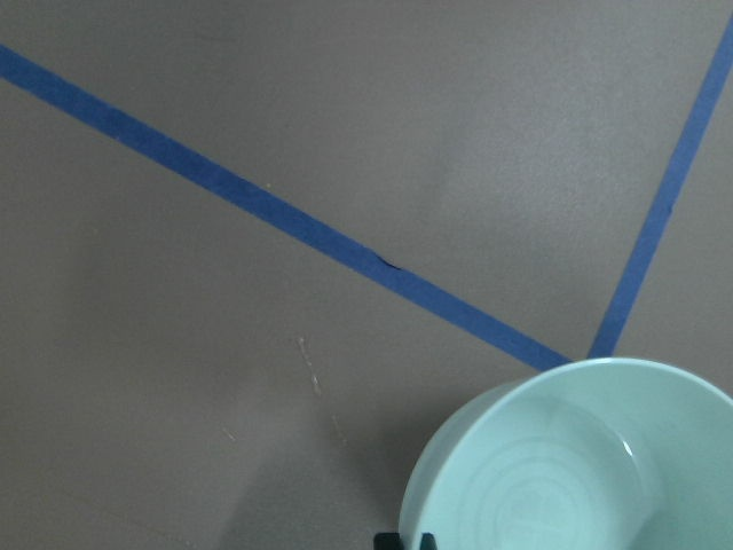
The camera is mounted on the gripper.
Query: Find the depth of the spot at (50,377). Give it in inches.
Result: 7.1 inches
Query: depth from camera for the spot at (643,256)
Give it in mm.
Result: 219 millimeters
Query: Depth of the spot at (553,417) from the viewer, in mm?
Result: 204 millimeters
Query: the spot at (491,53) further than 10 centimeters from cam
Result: yep
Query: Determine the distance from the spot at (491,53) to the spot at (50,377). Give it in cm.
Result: 20.2 centimeters
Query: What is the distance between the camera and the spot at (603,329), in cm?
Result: 21.5 centimeters
